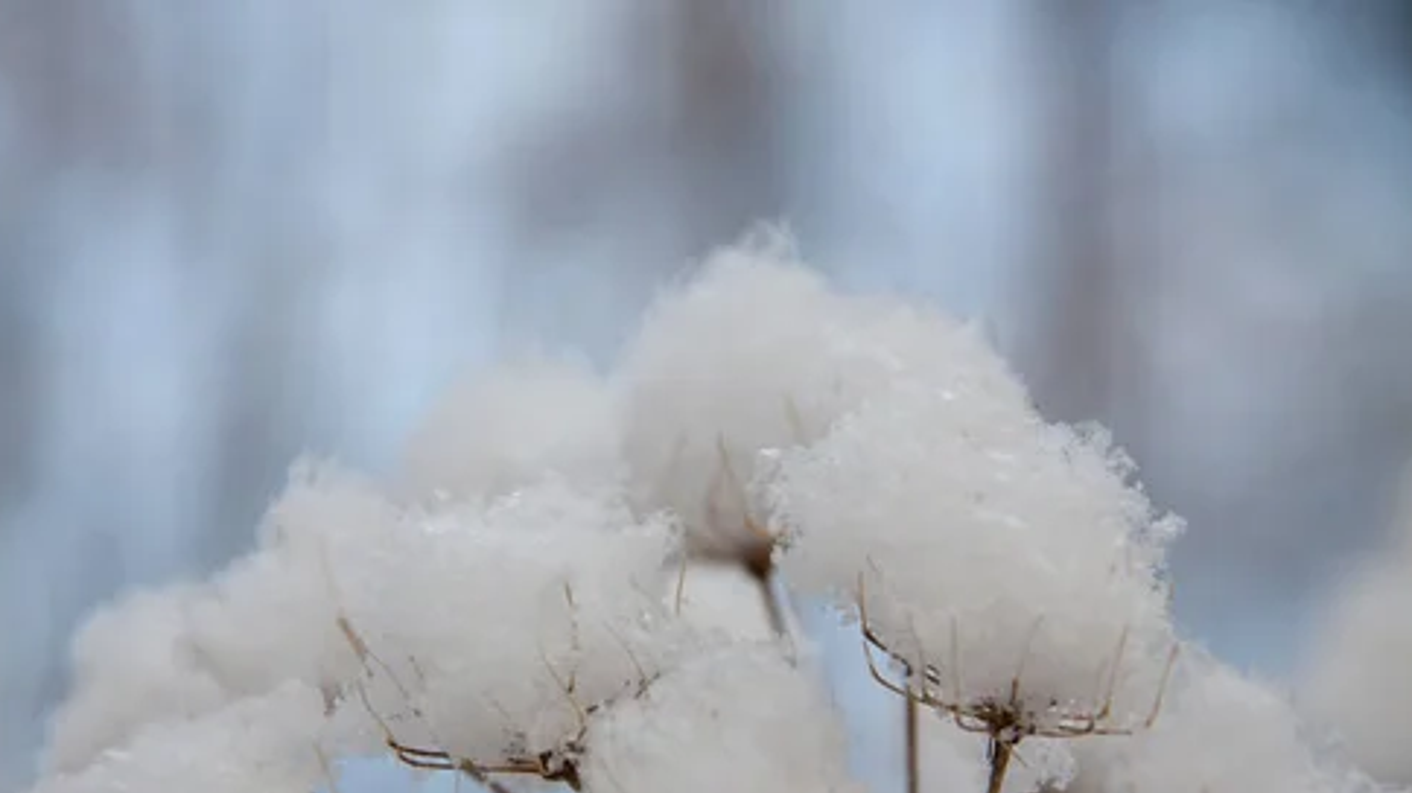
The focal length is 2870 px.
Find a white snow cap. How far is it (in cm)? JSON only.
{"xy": [981, 540], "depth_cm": 14.6}
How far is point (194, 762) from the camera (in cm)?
15.7
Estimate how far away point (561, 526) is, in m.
0.16
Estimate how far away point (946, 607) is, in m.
0.15
